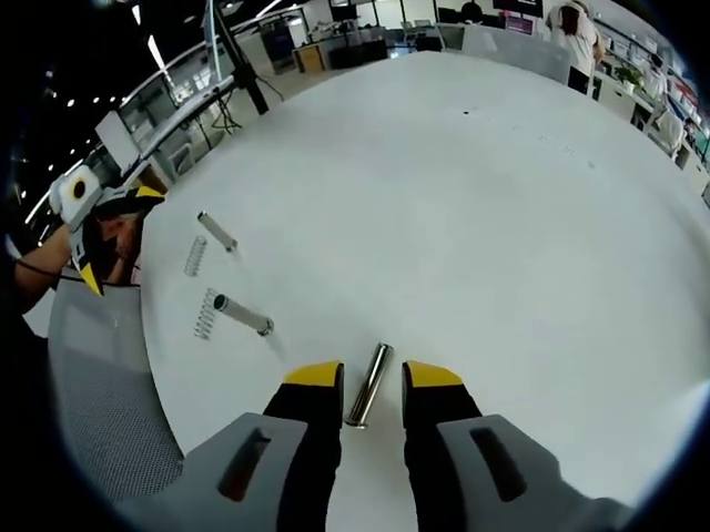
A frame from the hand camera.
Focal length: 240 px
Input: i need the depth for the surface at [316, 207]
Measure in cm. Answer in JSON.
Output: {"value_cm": 24.3}
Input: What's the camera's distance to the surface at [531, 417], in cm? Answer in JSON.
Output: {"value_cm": 10.2}
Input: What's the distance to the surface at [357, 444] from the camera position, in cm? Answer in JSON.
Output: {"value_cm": 12.1}
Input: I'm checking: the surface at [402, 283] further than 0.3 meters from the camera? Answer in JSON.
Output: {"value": false}
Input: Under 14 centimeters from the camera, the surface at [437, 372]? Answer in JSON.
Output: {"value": true}
